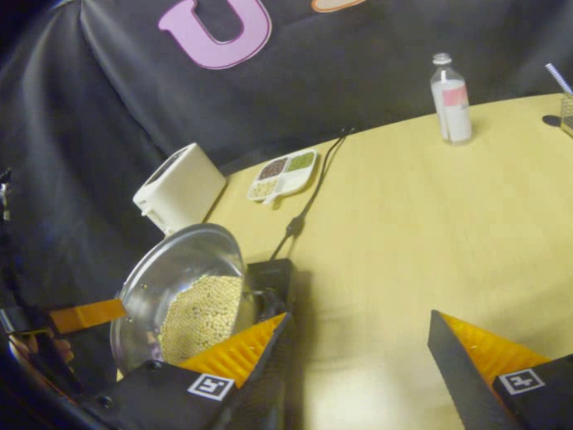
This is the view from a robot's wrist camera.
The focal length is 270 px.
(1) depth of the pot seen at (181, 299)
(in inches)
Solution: about 14.7 inches
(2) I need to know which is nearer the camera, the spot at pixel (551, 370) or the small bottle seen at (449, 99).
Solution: the spot at pixel (551, 370)
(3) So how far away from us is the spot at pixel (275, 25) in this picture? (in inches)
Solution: about 18.8 inches
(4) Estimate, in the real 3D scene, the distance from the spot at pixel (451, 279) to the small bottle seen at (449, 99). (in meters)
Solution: about 0.328 meters
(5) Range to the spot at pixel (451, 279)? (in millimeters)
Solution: about 234 millimeters
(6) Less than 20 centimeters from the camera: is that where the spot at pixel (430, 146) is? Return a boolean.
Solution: false
